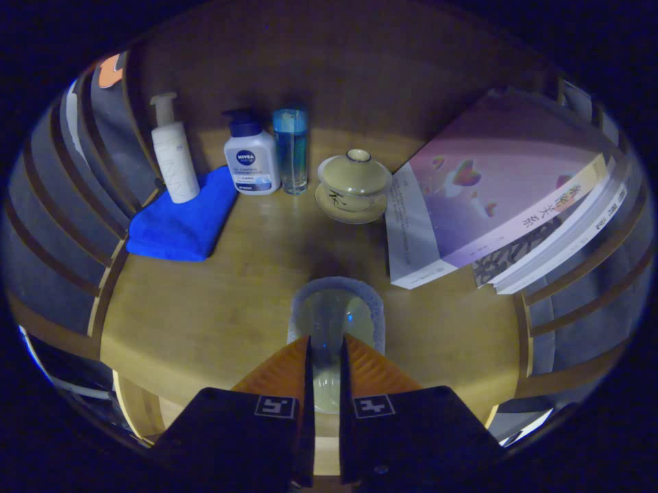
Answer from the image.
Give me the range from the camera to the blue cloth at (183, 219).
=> Estimated at 0.219m.
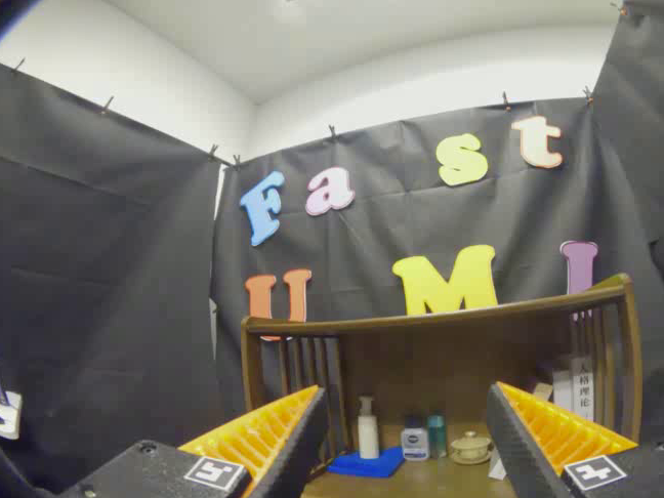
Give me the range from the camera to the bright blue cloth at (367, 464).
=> Estimated at 0.557m.
